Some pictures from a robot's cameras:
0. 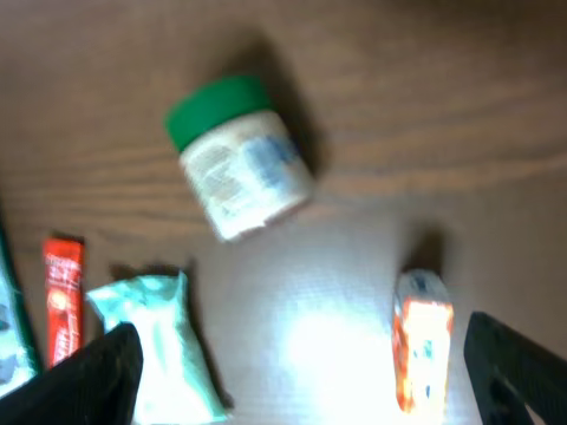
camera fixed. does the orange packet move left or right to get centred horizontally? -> Right
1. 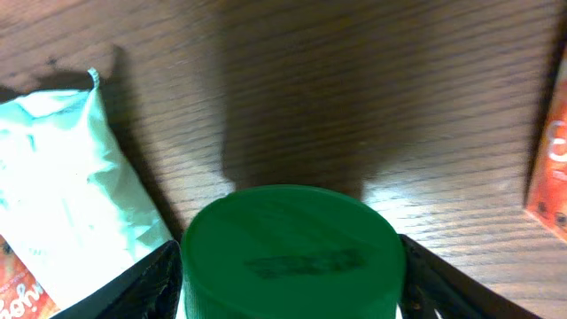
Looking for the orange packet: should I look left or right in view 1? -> Left
